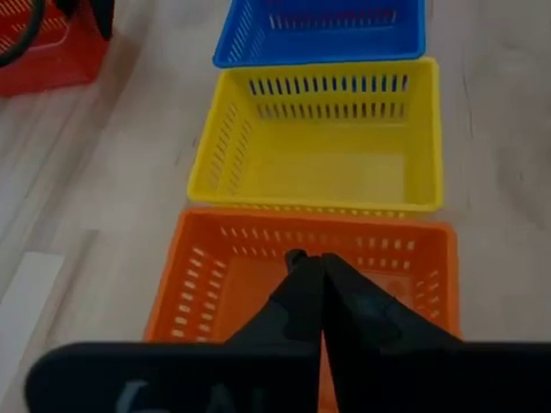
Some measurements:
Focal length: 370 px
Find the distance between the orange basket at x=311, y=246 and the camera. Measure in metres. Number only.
0.231
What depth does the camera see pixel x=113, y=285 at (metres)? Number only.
0.289
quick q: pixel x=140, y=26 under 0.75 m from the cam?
Yes
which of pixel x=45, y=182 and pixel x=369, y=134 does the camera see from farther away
pixel x=45, y=182
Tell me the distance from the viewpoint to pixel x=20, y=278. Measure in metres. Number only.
0.310
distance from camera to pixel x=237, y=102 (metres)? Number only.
0.285
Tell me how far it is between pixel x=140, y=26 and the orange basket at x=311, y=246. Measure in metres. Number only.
0.367
